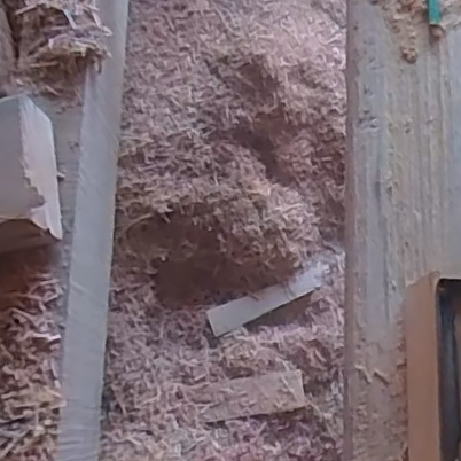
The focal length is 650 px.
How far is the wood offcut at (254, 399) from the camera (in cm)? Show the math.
Edge pixels: (200, 410), (305, 389)
True size ≈ 18.4 cm
Size in pixels = √((305 - 200)² + (410 - 389)²) = 107 px
Depth = focal length × true size / size in pixels = 650 × 18.4 / 107 = 111.8 cm
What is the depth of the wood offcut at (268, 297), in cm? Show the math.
Edge pixels: (207, 322), (329, 270)
True size ≈ 24.5 cm
Size in pixels = √((329 - 207)² + (322 - 270)²) = 133 px
Depth = focal length × true size / size in pixels = 650 × 24.5 / 133 = 119.7 cm
